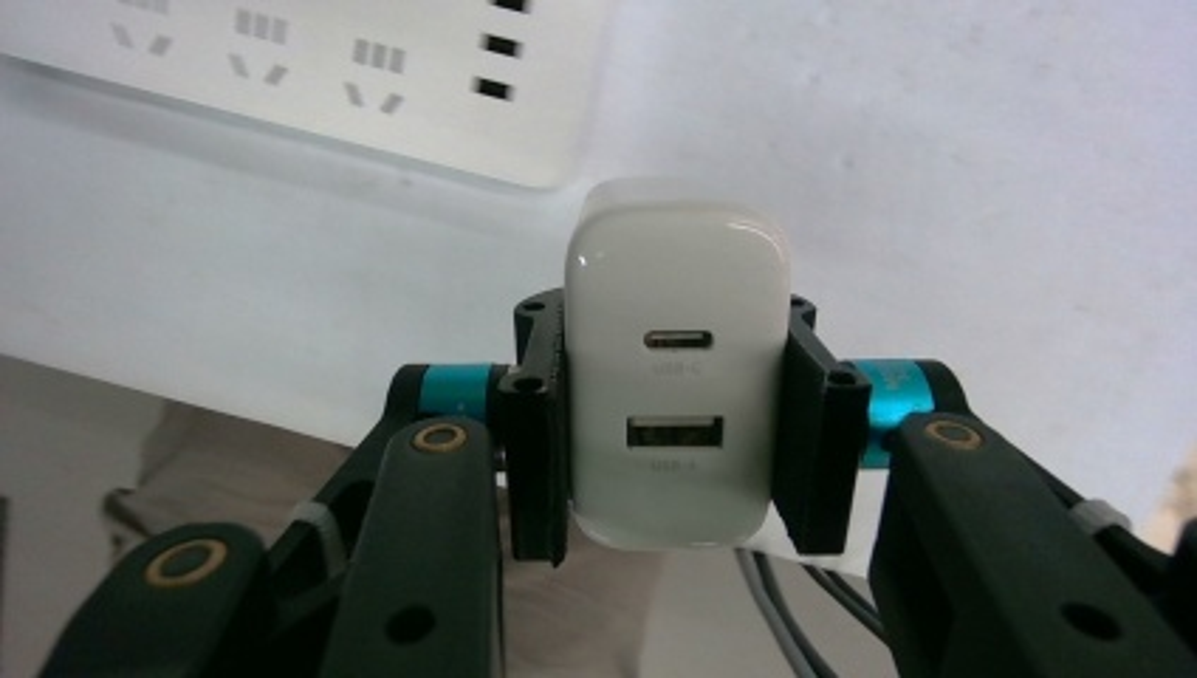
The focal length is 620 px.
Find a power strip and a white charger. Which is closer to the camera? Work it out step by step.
Power strip: at (438, 80), depth ≈ 20.7 cm
White charger: at (678, 261), depth ≈ 9.1 cm
Compare the depths: 9.1 < 20.7
Closer to the camera: white charger
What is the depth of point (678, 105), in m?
0.231
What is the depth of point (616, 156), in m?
0.237
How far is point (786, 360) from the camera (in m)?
0.096
